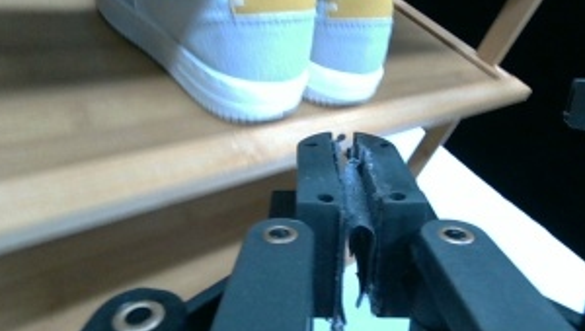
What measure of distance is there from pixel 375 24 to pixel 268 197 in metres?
0.245

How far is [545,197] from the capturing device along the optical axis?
1107 mm

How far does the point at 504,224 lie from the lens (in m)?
0.520

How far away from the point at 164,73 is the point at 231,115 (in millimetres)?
47

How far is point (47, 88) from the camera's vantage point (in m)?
0.187

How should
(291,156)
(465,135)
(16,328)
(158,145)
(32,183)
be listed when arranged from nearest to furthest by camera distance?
(32,183) < (158,145) < (291,156) < (16,328) < (465,135)

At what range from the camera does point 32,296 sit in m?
0.298

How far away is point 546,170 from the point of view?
1.079 m

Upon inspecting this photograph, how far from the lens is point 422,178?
1.765ft

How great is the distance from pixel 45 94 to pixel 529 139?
45.86 inches

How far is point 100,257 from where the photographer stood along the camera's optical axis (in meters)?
0.333

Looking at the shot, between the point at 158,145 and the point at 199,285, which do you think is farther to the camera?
the point at 199,285

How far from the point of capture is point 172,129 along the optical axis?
19.0cm

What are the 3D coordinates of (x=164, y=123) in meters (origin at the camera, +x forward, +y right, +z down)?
(0.192, -0.057, -0.019)

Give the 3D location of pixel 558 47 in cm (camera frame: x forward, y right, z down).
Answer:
(98.8, 64.6, -28.6)

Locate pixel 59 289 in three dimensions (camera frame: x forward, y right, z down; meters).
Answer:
(0.308, -0.165, 0.088)

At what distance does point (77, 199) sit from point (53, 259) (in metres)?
0.209

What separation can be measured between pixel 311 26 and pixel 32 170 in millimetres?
131

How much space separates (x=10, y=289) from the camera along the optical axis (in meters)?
0.298

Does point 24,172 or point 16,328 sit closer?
point 24,172

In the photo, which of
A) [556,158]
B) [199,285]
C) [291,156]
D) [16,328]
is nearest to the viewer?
[291,156]

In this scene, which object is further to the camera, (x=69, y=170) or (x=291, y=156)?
(x=291, y=156)

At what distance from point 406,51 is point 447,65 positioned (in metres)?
0.037
